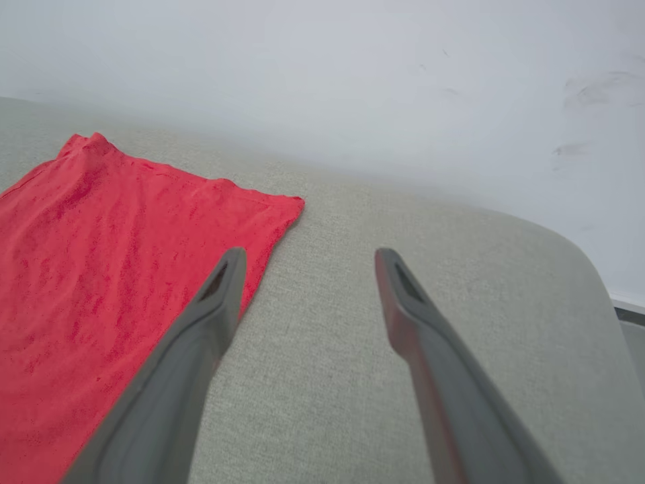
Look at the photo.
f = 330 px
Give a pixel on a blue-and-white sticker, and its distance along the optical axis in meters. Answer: not in view
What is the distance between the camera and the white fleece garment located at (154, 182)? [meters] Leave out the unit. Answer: not in view
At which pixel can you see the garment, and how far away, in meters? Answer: (46, 281), 0.288 m
